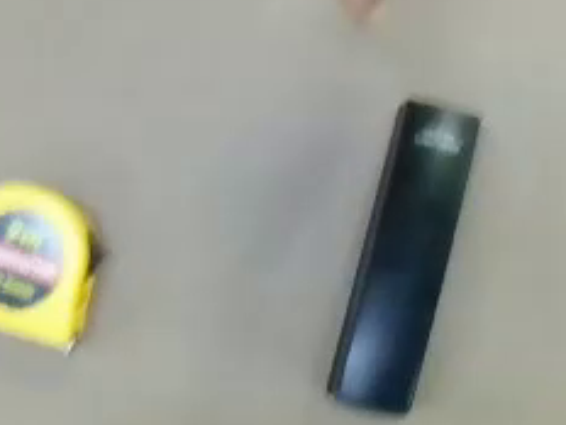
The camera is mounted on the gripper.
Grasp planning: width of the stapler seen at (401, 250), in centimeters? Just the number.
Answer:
3.0
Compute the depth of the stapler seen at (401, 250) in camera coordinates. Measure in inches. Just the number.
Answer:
12.1
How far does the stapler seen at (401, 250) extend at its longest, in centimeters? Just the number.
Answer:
11.3
